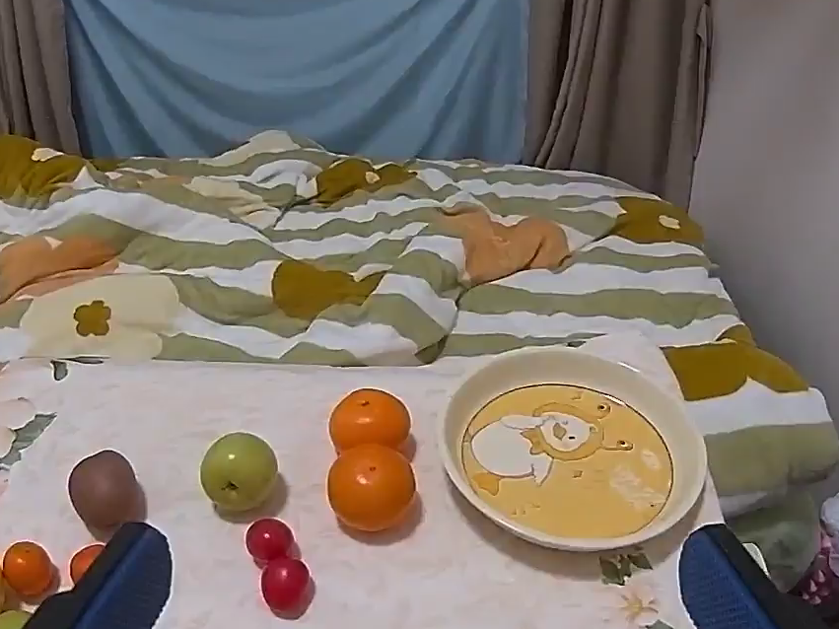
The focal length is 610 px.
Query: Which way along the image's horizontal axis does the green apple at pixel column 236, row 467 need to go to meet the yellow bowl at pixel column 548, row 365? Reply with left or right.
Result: right
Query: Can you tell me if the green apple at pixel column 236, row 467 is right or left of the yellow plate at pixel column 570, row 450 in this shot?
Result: left
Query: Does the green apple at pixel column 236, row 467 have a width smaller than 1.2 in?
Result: No.
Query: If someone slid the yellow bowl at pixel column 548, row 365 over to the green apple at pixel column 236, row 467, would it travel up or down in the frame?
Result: down
